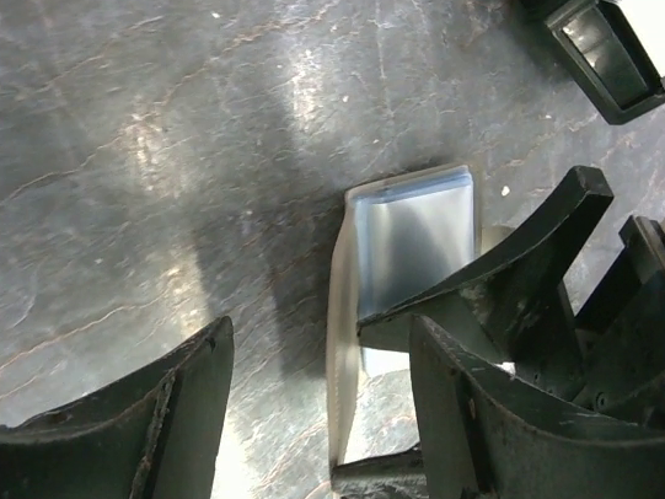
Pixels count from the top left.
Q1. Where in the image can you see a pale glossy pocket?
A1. (411, 242)

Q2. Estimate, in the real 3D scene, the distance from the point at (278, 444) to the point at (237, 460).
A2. around 0.9 in

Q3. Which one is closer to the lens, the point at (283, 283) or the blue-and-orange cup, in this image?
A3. no blue-and-orange cup visible

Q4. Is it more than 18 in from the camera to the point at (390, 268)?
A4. no

